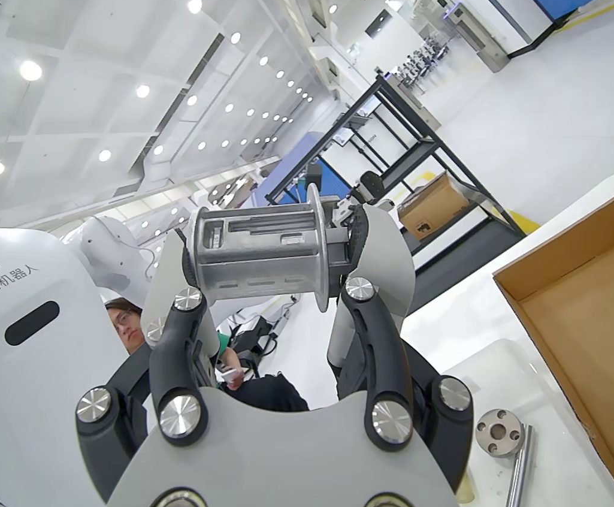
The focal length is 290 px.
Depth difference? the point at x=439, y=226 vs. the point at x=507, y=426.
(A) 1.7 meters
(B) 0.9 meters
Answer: (B) 0.9 meters
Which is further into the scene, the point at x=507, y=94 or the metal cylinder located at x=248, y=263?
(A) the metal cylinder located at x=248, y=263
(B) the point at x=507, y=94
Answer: (B) the point at x=507, y=94
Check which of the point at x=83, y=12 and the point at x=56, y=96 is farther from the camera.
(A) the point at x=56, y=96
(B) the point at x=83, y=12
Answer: (A) the point at x=56, y=96
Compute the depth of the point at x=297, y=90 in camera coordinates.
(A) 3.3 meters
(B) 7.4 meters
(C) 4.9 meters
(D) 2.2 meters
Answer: (C) 4.9 meters
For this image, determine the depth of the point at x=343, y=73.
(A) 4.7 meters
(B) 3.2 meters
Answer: (A) 4.7 meters
